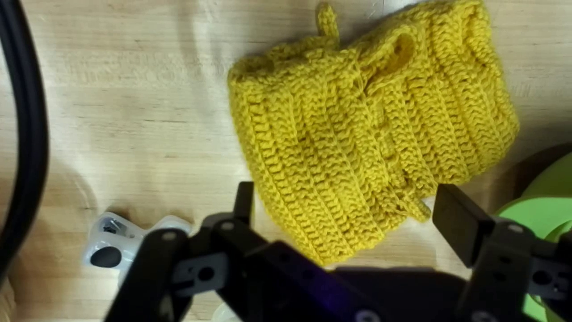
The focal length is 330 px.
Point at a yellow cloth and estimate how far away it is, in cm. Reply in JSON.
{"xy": [348, 134], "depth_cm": 23.1}
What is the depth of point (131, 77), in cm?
24.9
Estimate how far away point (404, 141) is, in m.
0.248
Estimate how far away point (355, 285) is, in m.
0.088
